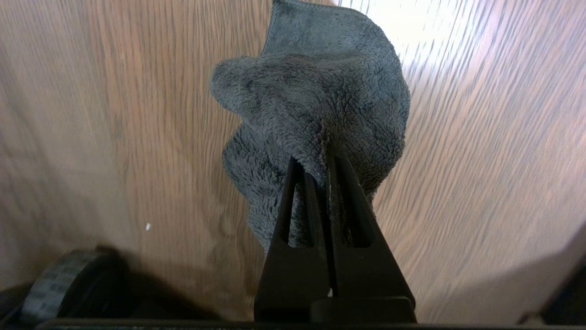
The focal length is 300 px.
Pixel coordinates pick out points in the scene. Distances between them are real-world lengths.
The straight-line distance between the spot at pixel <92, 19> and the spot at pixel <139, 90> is 3.4 in.
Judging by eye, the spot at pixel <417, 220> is 15.3 in from the camera.
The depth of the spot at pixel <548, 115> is 12.2 in.
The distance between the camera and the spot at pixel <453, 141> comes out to 13.1 in.
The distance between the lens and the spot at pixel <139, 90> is 13.9 in.
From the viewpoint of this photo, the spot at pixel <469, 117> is 12.6 in away.
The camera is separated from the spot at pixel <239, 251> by 17.7 in.
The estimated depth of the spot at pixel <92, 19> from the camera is 12.7 in.
